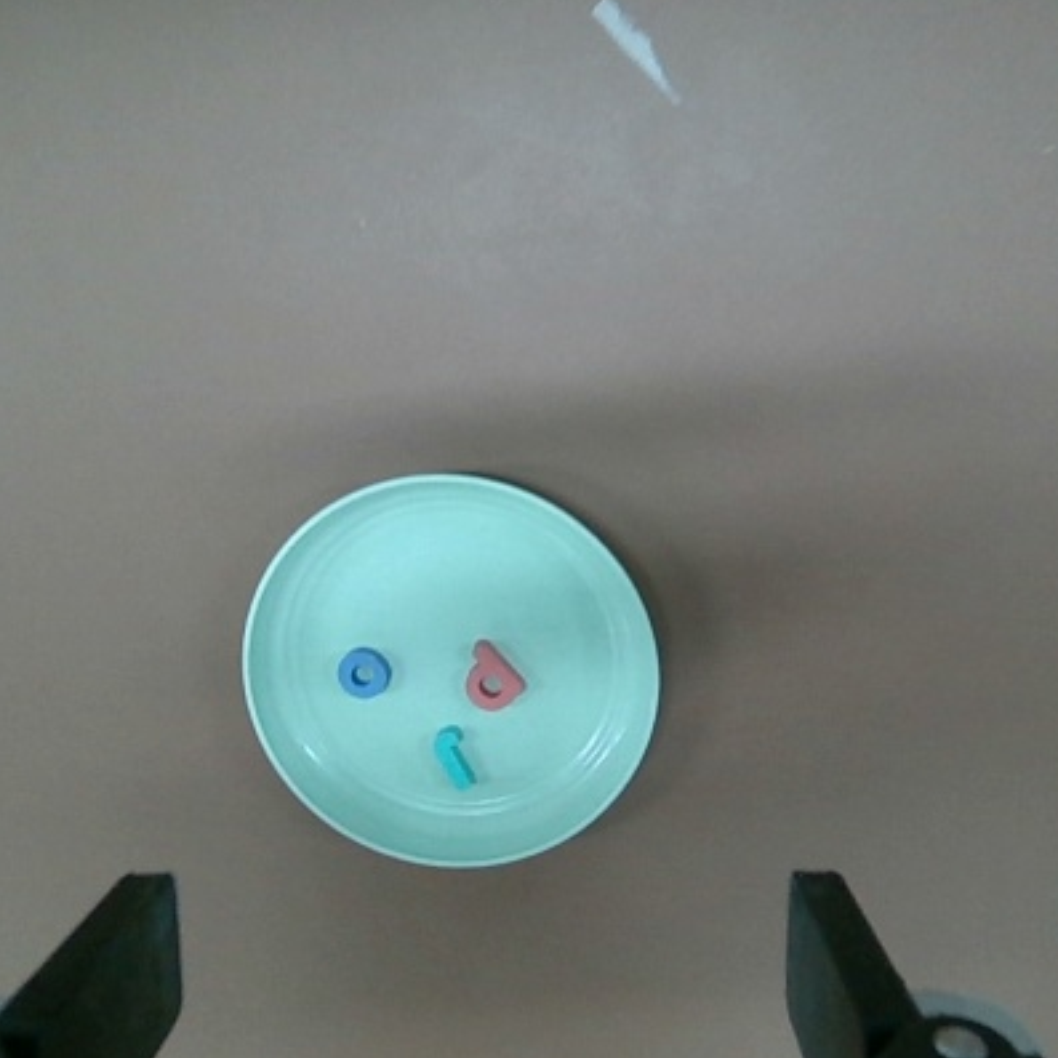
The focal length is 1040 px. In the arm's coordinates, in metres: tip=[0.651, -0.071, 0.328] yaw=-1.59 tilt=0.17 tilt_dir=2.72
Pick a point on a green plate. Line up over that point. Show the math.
Green plate: pixel (417, 571)
Where the gripper would land: (577, 466)
Gap right in the image ≈ -0.077 m
Gap up in the image ≈ -0.050 m
Image right, in the arm's axes = (cos(yaw), sin(yaw)) = (cos(-1.59), sin(-1.59)) = (-0.019, -1.000)
Image up, in the arm's axes = (-sin(yaw), cos(yaw)) = (1.000, -0.019)
Move = gap right × image right + gap up × image up = -0.077 × (-0.019, -1.000) + (-0.050) × (1.000, -0.019) = (-0.049, 0.078) m
Goal = tip + move = (0.651, -0.071) + (-0.049, 0.078) = (0.602, 0.007) m
Length of the move = √((-0.049)² + 0.078²) = 0.092 m
Lined up before the move (within 0.02 m)? 0.092 ≥ 0.02, so no
